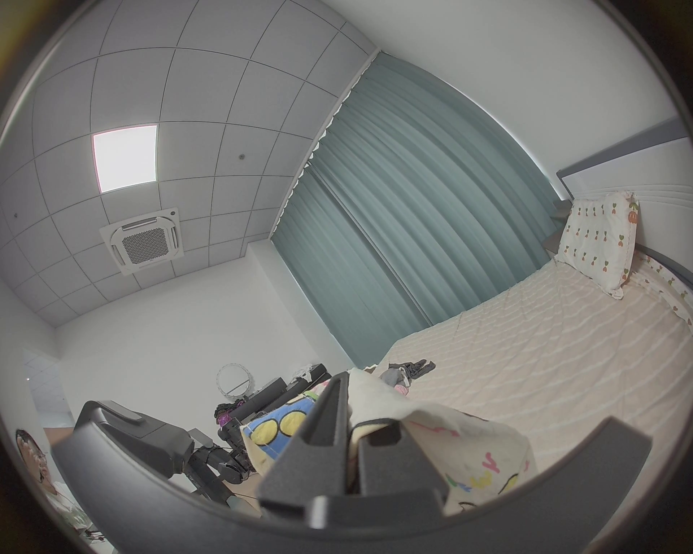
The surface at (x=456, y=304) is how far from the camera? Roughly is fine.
1.7 meters
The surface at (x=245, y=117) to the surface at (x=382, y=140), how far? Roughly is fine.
1.4 meters
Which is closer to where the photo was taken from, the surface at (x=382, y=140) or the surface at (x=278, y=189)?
the surface at (x=382, y=140)
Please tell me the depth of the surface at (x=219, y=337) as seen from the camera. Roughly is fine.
2.4 meters
